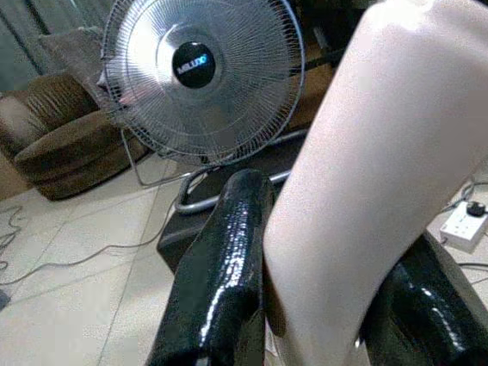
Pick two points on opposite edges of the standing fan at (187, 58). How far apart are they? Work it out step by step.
Physical span ≈ 44.3 cm
Edge pixels: (102, 58), (303, 58)
Span in pixels = 303 - 102 = 201 px
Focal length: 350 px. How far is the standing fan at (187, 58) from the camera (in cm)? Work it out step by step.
Depth = focal length · physical span / span in pixels = 350 · 44.3 / 201 = 77.1 cm
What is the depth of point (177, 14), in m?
0.72
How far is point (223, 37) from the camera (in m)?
0.72
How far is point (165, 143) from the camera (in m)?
0.79
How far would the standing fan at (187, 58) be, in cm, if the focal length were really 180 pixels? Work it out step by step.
Depth = focal length · physical span / span in pixels = 180 · 44.3 / 201 = 39.7 cm
